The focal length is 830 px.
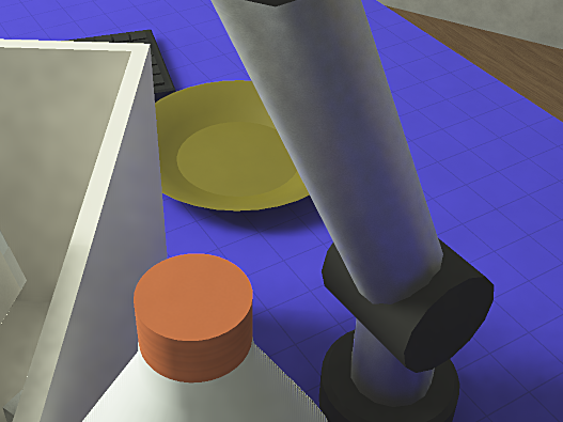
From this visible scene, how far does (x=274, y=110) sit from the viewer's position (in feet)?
1.10

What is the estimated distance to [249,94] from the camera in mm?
814

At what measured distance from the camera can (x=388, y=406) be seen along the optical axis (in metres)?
0.52

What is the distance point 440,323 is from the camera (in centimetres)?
45.6

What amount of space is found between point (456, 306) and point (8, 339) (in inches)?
12.72

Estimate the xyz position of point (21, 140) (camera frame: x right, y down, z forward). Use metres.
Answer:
(-0.165, -0.045, 0.522)

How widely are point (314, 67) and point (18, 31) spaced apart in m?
0.72

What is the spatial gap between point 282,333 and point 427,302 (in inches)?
7.42

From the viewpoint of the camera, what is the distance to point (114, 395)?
234mm

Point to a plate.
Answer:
(223, 150)

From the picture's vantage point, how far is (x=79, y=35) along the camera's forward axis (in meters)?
0.93

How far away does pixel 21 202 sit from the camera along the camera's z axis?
55.6 centimetres

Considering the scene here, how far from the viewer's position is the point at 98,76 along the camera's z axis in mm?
489

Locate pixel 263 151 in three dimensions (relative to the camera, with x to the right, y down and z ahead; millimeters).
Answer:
(-17, -56, 767)

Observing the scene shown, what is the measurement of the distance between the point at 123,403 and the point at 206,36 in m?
0.75
